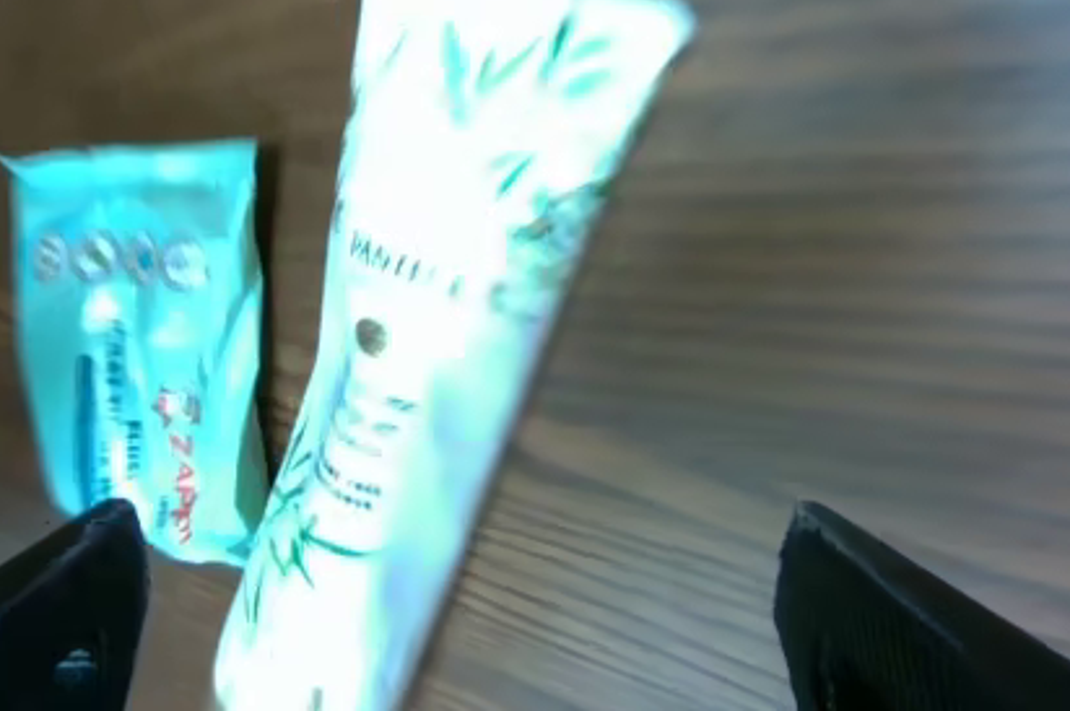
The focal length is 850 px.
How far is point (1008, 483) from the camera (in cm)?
16.1
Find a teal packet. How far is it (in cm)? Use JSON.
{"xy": [138, 273], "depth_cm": 22.6}
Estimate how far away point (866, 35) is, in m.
0.163
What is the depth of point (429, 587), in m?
0.199
